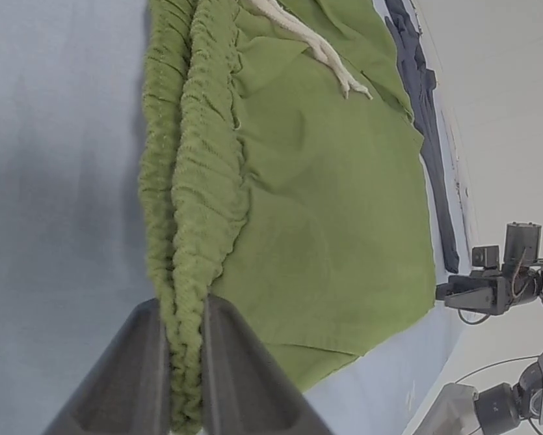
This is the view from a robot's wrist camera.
which of point x=5, y=318 and point x=252, y=75 does the camera see from farther away
a. point x=252, y=75
b. point x=5, y=318
=> a. point x=252, y=75
Measure how far point x=252, y=75 and point x=116, y=66 are from each other.
a. 6.3 centimeters
b. 3.3 centimeters
c. 1.8 centimeters
=> a. 6.3 centimeters
How far does point x=106, y=101 lie from the point of view of this shot?
a. 6.9 centimeters
b. 10.9 centimeters
=> b. 10.9 centimeters
Which one is less deep in the scene, point x=192, y=0 or point x=377, y=387?
a. point x=192, y=0
b. point x=377, y=387
=> a. point x=192, y=0
Judge whether point x=229, y=2 lies more than 20 centimeters away from the camera.
a. No
b. Yes
=> a. No
